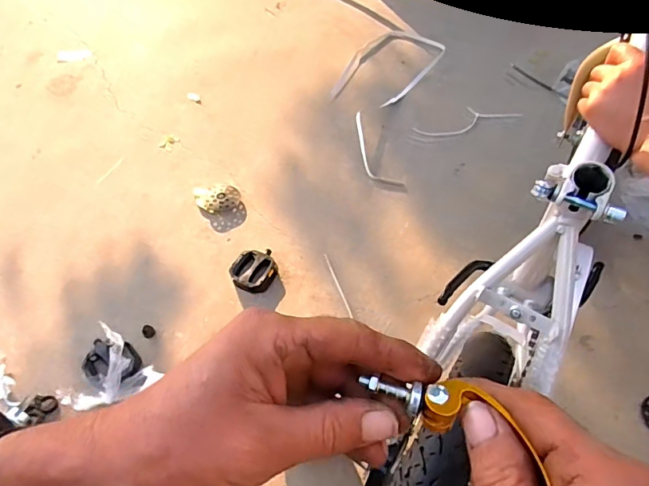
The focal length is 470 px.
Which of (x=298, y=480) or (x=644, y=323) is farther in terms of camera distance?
(x=644, y=323)

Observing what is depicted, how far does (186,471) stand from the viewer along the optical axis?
18.7 cm

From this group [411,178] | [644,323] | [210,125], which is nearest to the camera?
[644,323]

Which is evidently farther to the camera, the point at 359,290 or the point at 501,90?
the point at 501,90

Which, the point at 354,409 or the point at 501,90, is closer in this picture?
the point at 354,409

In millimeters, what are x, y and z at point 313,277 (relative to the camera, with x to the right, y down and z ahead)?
(-19, 62, 840)

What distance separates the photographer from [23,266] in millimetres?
856

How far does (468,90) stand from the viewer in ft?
3.81

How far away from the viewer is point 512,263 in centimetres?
42.8

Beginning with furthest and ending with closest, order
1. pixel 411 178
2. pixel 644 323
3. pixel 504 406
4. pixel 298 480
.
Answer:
pixel 411 178 > pixel 644 323 > pixel 298 480 > pixel 504 406

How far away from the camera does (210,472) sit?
0.611 feet

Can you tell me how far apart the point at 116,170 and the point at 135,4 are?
83.8 cm

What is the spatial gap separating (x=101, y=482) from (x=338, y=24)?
140.2 centimetres

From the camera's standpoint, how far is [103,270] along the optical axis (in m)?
0.85

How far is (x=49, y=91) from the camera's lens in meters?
1.21

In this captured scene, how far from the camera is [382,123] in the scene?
1083 mm

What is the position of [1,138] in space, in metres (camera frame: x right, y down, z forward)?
(-0.759, -0.246, 1.096)

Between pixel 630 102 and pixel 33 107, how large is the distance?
126.2cm

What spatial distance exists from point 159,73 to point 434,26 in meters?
0.80

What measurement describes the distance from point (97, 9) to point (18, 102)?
0.53 meters

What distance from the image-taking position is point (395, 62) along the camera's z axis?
124.4 centimetres

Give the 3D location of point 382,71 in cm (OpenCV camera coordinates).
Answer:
(15.1, -44.9, 122.0)

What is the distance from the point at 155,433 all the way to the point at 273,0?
1.56 metres
